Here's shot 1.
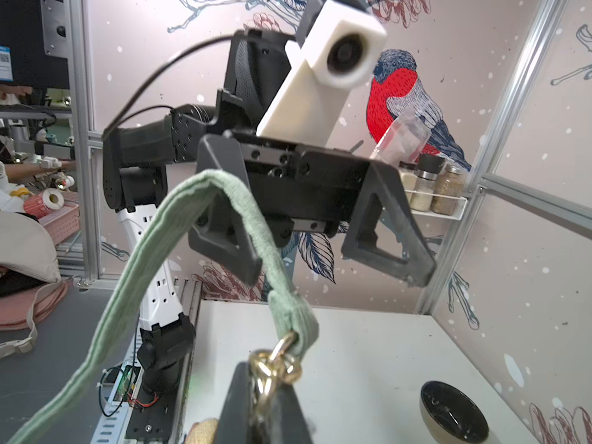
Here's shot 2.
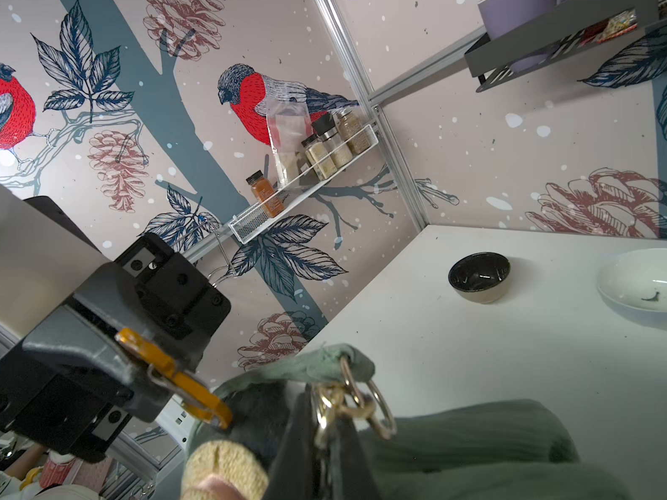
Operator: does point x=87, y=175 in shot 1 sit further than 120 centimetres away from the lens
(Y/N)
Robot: N
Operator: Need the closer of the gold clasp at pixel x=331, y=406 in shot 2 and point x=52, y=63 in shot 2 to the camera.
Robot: the gold clasp at pixel x=331, y=406 in shot 2
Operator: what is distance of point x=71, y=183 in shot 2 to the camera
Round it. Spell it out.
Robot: fifty-six centimetres
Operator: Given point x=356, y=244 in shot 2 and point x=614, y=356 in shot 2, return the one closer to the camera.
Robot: point x=614, y=356 in shot 2
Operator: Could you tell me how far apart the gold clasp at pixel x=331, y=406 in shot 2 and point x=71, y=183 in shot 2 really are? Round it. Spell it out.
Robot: seventy-five centimetres
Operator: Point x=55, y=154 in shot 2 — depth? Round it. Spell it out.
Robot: fifty-five centimetres
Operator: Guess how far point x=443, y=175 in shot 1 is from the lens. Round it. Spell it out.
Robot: seventy-seven centimetres
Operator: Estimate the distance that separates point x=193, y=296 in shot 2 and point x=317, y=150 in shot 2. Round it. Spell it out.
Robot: sixty centimetres
